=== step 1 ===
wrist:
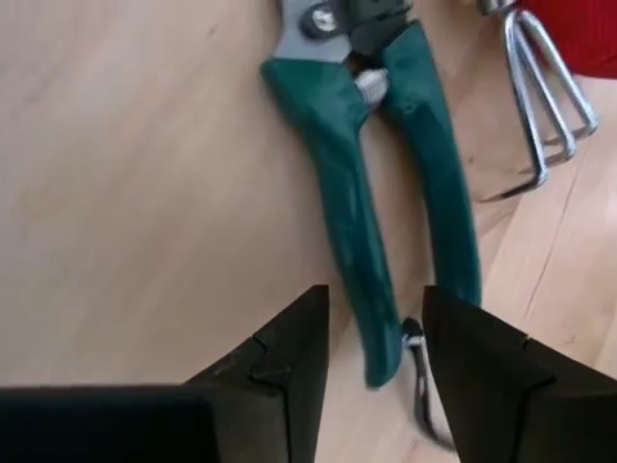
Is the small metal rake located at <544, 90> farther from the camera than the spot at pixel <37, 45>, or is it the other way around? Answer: the small metal rake located at <544, 90>
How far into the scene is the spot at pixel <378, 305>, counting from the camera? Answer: 11.7cm
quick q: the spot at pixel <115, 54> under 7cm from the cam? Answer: no
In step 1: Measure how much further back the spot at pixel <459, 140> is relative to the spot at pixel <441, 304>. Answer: 5.1cm
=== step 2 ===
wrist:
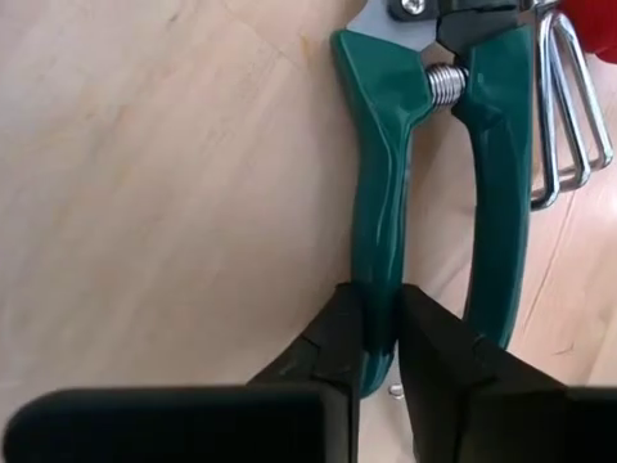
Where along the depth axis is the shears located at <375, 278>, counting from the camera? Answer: 8.9cm
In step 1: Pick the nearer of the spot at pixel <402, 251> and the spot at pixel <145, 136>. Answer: the spot at pixel <145, 136>
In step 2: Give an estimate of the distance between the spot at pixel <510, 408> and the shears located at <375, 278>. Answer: 4.7cm
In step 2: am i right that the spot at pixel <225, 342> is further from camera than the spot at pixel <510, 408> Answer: yes
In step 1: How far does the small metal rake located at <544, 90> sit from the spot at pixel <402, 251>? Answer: 7.8cm
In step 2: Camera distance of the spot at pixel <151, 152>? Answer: 7.7cm
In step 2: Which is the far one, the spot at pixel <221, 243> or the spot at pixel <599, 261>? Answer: the spot at pixel <599, 261>
